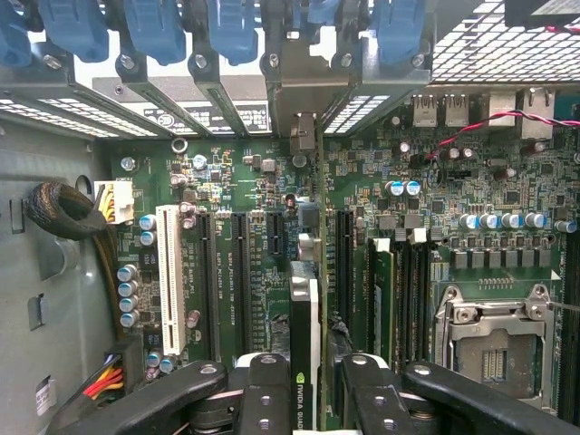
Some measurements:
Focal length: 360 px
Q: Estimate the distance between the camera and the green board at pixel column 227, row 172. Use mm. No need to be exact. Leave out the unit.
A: 210
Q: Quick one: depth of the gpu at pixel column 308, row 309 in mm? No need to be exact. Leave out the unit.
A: 135
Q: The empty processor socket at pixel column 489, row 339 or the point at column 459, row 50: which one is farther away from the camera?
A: empty processor socket at pixel column 489, row 339
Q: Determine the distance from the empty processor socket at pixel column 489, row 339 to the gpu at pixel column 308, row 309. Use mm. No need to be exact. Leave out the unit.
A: 151
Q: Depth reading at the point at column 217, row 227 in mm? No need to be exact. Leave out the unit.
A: 213
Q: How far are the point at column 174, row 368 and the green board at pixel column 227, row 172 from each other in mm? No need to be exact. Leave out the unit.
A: 124
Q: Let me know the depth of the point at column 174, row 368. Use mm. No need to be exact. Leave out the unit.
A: 218
